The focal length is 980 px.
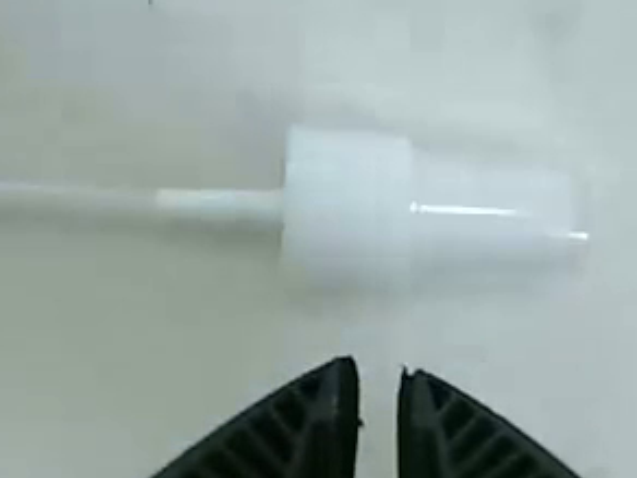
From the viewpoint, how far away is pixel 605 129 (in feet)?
0.51

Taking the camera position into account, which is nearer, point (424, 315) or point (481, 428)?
point (481, 428)

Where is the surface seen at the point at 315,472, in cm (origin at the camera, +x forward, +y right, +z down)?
(12.3, 0.0, 2.9)

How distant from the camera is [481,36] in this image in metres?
0.15

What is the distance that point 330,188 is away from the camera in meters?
0.16

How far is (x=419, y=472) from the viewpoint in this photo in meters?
0.12

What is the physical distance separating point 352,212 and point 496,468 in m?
0.06

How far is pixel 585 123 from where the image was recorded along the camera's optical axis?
155 mm

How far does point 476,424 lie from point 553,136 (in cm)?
5.6

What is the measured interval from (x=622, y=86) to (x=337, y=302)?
5.9cm

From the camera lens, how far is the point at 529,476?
4.32 inches

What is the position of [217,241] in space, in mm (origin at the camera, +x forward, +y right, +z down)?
(166, -17, 0)

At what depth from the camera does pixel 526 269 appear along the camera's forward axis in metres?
0.16

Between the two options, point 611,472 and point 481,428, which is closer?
point 481,428

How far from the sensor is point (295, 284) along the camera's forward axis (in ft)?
0.55

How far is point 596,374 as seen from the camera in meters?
0.17

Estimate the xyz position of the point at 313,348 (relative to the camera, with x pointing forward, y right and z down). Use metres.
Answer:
(0.170, -0.001, 0.019)

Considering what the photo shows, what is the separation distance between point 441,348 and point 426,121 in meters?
0.04

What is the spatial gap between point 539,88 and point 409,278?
38 millimetres
